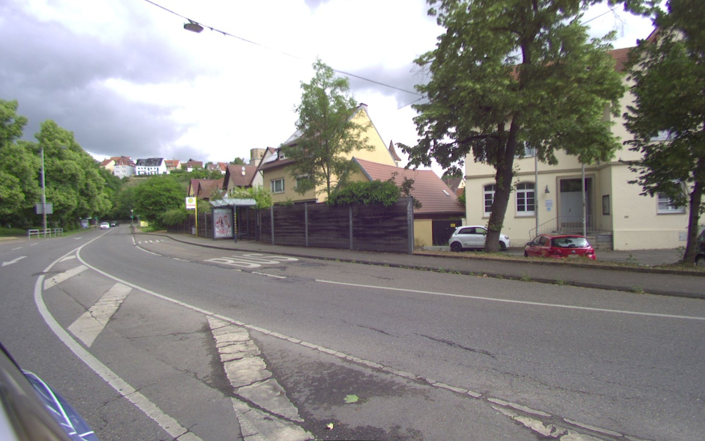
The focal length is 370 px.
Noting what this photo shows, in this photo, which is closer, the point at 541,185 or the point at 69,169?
the point at 541,185

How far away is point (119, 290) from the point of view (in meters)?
8.53

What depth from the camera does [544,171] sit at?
23.0 meters

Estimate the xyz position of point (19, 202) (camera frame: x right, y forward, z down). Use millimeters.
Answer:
(-30401, 34017, -1501)

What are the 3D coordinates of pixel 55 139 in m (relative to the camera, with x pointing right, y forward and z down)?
(-39.72, 49.84, -10.54)

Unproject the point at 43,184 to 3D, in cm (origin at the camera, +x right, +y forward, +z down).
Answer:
(-3557, 4289, -395)

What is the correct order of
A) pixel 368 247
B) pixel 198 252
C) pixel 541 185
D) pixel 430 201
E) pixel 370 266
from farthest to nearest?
pixel 430 201 → pixel 541 185 → pixel 198 252 → pixel 368 247 → pixel 370 266

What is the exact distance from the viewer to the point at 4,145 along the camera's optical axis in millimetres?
34457

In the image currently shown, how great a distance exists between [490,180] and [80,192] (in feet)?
205

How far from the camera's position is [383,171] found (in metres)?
31.3

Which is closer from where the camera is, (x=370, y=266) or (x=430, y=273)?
(x=430, y=273)

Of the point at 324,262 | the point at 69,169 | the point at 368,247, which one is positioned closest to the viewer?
the point at 324,262

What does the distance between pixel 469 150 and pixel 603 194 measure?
39.8 feet

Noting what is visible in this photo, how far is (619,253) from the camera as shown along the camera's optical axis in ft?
60.6

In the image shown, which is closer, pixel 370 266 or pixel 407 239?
pixel 370 266

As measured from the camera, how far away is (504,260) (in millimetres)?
10845

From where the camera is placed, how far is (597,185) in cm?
2204

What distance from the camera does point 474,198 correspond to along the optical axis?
24.7 m

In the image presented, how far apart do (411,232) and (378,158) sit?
2703cm

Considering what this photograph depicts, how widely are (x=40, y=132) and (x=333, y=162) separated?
53.5 meters

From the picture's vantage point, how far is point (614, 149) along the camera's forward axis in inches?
526

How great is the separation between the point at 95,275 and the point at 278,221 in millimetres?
9285

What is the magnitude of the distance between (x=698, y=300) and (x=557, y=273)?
2.49 m
